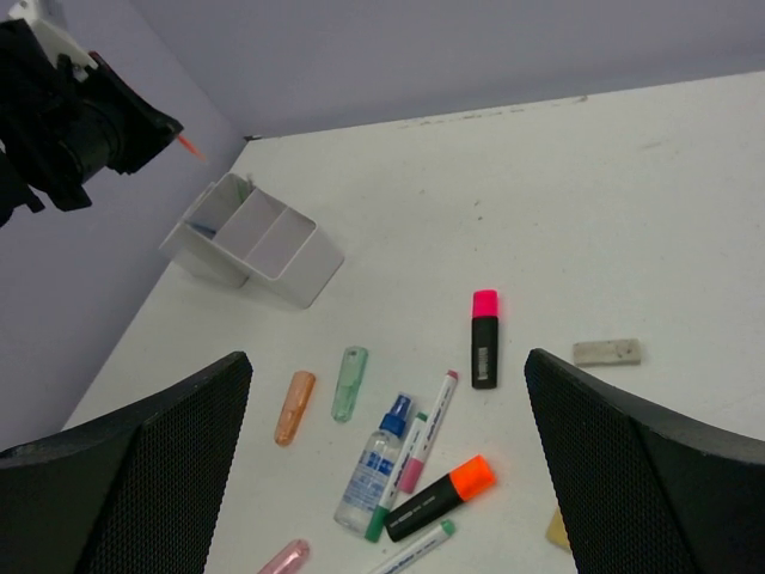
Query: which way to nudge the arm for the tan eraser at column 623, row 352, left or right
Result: right
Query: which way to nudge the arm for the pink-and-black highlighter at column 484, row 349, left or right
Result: right
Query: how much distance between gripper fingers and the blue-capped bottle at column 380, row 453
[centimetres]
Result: around 31.7 cm
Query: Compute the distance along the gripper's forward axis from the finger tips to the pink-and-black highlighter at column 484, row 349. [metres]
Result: around 0.169 m
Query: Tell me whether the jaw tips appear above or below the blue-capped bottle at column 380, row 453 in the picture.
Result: above
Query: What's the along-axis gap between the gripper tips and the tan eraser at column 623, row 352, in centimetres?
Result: around 13.7 cm
